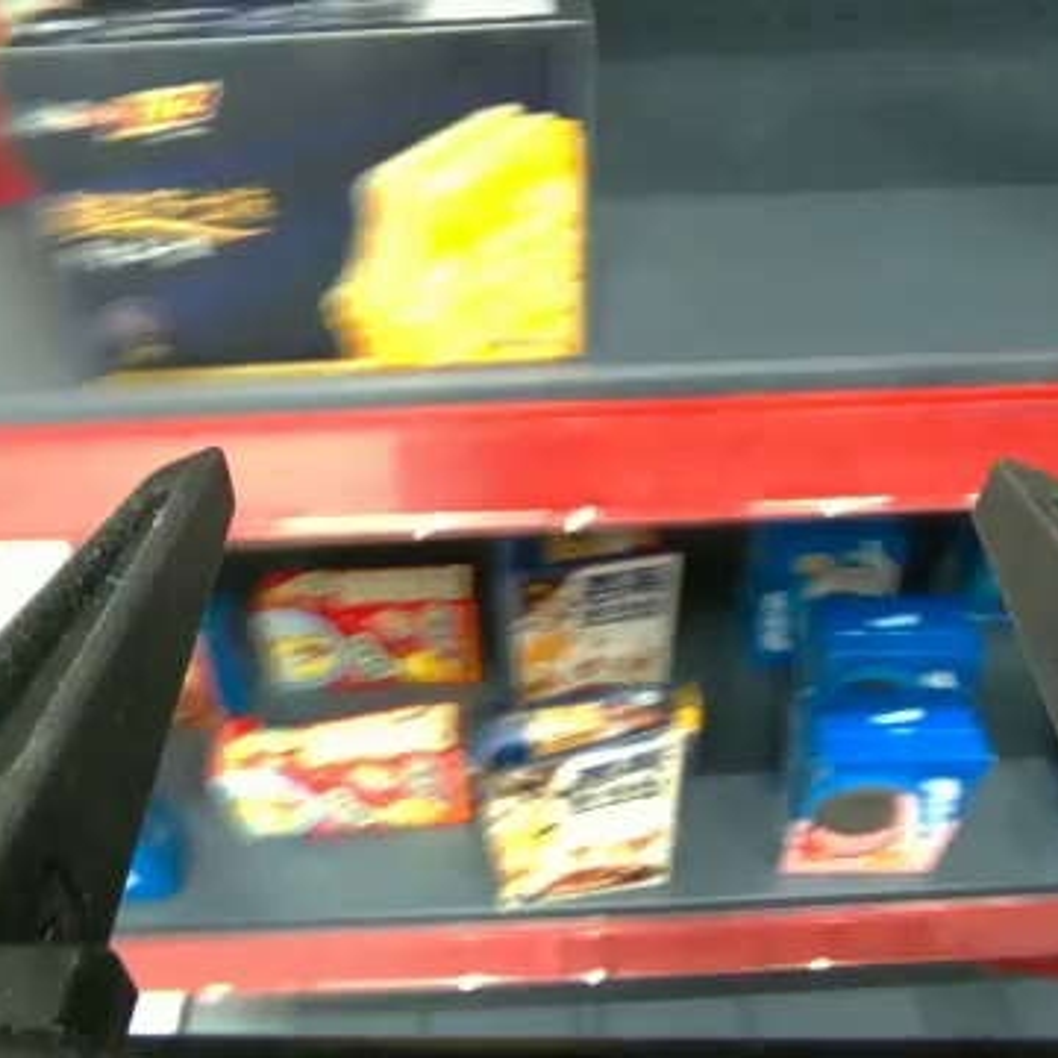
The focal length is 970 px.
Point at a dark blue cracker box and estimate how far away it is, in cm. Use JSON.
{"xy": [289, 148], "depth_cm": 29.3}
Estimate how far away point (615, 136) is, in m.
0.434
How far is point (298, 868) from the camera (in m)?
0.620
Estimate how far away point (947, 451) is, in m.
0.343
